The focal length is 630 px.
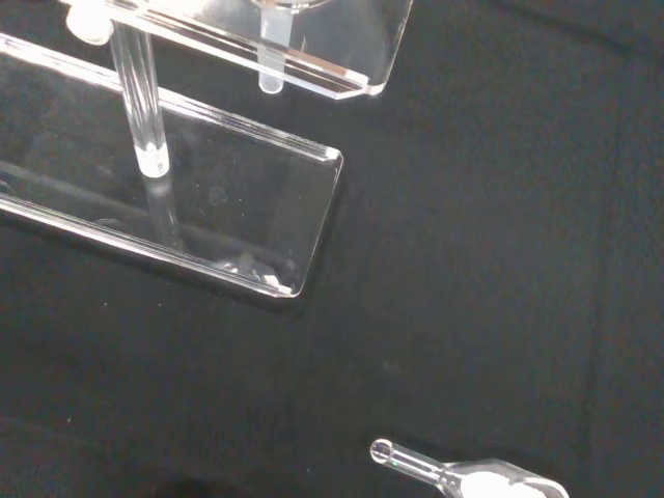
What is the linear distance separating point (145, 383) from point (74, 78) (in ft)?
0.599

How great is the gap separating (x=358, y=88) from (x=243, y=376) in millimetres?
192

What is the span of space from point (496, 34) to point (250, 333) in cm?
26.9

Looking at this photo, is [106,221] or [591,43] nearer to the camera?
[106,221]

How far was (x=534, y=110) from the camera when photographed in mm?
424

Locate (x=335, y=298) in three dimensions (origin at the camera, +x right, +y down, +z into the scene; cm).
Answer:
(0.0, 2.7, 35.3)

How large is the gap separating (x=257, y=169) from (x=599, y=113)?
0.237 meters

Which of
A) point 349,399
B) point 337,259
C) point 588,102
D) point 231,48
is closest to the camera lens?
point 231,48

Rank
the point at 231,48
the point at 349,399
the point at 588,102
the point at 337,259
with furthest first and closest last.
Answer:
the point at 588,102, the point at 337,259, the point at 349,399, the point at 231,48

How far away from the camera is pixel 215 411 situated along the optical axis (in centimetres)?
32.0

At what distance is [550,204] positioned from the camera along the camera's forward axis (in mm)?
400

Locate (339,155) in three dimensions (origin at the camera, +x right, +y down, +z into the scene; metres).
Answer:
(0.003, -0.058, 0.384)

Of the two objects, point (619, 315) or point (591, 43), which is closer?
point (619, 315)

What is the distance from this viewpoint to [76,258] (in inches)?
13.18

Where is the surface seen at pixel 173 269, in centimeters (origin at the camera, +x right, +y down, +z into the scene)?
(-8.7, 1.0, 34.2)

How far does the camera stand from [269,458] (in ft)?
1.040

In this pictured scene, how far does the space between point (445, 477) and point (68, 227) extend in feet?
0.775

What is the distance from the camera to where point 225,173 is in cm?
36.5

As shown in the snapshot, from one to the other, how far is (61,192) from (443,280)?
0.713 feet

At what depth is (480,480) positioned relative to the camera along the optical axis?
1.068ft

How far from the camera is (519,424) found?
0.347 m

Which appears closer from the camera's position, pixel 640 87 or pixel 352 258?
pixel 352 258

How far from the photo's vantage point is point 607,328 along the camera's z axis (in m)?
0.377
